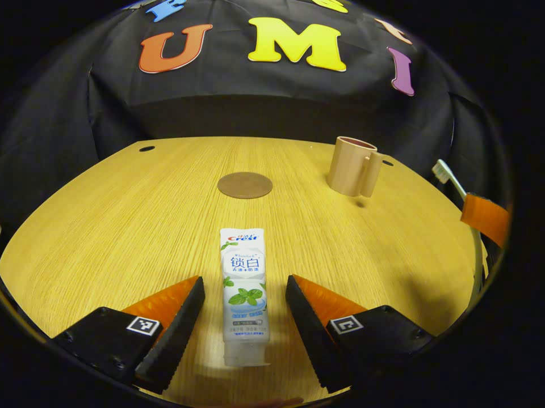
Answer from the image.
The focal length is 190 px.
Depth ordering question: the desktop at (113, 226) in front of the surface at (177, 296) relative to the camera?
no
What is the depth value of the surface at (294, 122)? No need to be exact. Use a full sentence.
The surface at (294, 122) has a depth from the camera of 569 mm.
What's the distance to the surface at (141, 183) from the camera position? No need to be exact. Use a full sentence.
The surface at (141, 183) sits 270 mm from the camera.
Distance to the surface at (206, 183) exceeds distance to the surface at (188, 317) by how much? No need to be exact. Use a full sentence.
With the surface at (188, 317) set to zero depth, the surface at (206, 183) sits at 208 mm.
